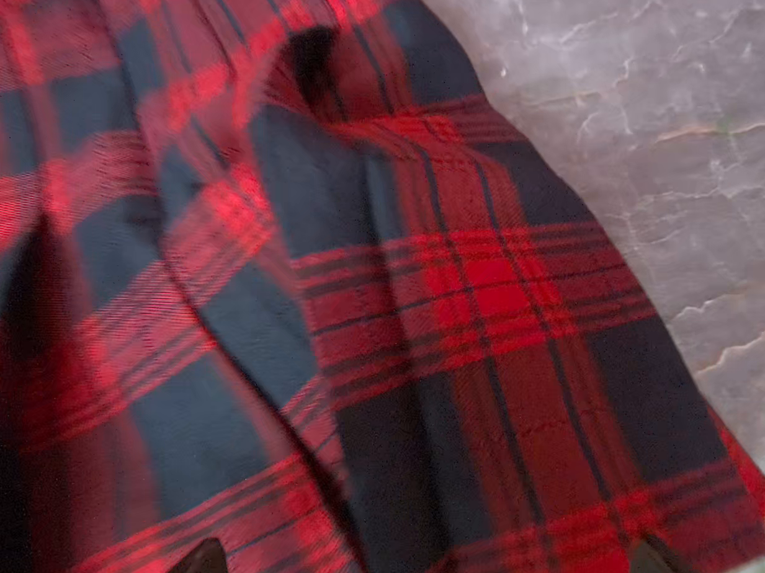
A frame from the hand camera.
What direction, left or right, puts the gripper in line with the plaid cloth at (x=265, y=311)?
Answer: left
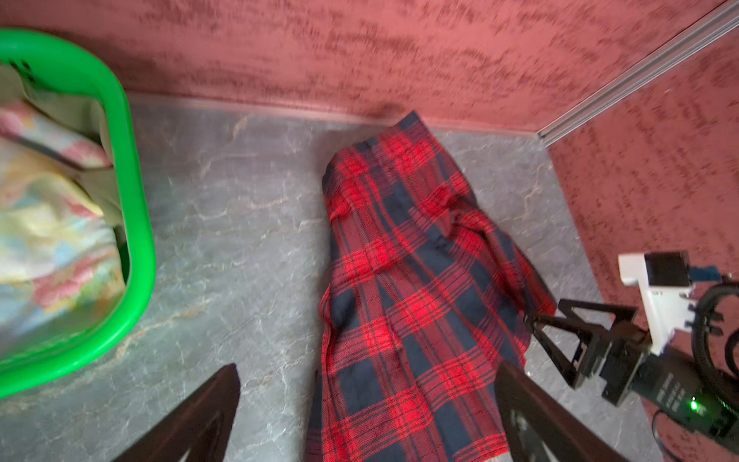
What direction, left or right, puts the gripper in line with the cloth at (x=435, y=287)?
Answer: right
